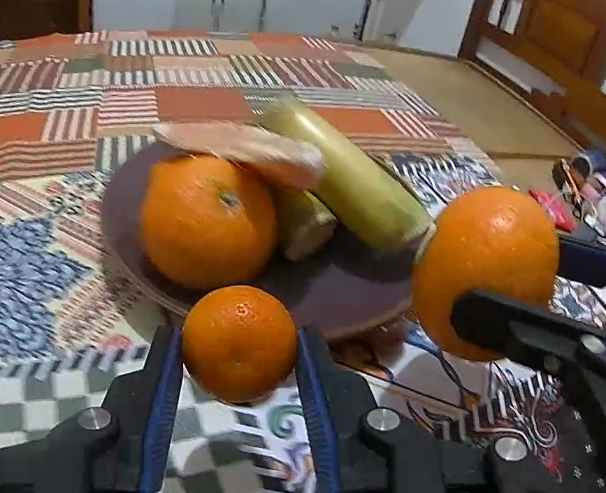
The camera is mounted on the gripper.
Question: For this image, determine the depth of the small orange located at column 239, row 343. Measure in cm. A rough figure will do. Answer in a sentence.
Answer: In camera coordinates, the small orange located at column 239, row 343 has a depth of 11cm.

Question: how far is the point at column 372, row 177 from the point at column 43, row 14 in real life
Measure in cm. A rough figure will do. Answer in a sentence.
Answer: As the crow flies, the point at column 43, row 14 to the point at column 372, row 177 is 263cm.

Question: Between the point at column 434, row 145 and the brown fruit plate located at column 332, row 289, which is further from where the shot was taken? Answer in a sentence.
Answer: Of the brown fruit plate located at column 332, row 289 and the point at column 434, row 145, the one farther from the camera is the point at column 434, row 145.

